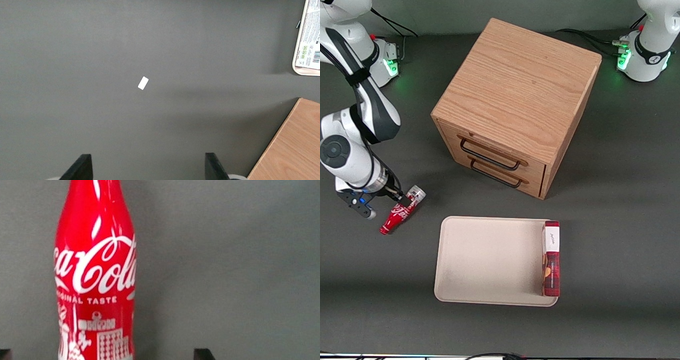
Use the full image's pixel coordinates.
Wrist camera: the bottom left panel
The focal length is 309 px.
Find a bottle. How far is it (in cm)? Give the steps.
Pixel: (95, 273)
Edge pixels: (54, 264), (136, 264)
Size in pixels = 136 - 54 = 82 px
True size ≈ 4.9 cm
Depth = focal length · true size / size in pixels = 309 · 4.9 / 82 = 18.5 cm
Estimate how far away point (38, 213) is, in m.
0.22
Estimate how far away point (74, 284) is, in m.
0.18
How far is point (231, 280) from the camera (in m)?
0.23
